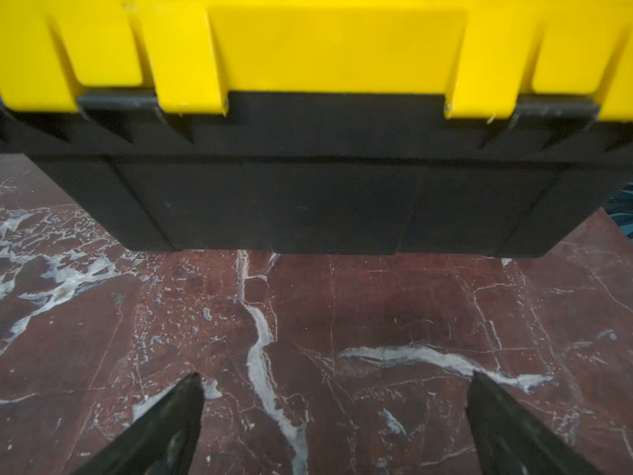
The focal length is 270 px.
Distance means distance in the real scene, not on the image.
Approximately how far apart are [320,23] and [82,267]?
24.4 centimetres

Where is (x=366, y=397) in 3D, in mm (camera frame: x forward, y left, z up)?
(158, -30, -88)

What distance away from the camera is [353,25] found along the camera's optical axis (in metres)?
0.082

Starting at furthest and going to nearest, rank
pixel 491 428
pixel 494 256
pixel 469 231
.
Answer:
1. pixel 494 256
2. pixel 469 231
3. pixel 491 428

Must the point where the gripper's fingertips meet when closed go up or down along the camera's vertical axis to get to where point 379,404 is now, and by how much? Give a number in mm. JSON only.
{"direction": "down", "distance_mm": 42}

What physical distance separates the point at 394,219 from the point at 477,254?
9.3 cm

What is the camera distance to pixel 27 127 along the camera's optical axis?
0.365 ft

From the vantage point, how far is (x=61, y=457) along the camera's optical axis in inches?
5.99

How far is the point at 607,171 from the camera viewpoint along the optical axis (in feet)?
0.412

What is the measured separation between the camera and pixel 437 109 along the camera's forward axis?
0.312 ft

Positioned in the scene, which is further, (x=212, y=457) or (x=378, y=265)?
(x=378, y=265)

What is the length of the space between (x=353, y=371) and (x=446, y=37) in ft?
0.534

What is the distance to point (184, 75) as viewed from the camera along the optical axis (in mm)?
91

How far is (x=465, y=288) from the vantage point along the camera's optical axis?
0.193 m

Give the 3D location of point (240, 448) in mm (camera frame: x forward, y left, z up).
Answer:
(149, 40, -106)

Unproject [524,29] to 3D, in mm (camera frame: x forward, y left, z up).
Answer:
(77, -64, 60)

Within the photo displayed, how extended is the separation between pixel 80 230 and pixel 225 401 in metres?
0.193

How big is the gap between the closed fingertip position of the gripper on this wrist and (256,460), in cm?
8.7

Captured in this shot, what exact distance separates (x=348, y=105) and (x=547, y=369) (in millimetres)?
193

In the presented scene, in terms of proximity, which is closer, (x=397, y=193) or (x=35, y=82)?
(x=35, y=82)

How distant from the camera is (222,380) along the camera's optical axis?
16.8 centimetres

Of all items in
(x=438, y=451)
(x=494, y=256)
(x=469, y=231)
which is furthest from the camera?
(x=494, y=256)

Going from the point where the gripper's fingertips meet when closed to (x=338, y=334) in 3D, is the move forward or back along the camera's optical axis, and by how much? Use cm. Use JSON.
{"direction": "forward", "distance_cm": 8.4}

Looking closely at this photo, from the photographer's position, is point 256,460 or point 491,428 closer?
point 491,428

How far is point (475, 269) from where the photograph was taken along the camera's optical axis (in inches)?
7.95

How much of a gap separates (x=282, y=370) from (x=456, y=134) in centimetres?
15.4

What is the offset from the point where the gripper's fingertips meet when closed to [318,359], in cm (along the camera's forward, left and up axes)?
(7.6, 0.5, -2.3)
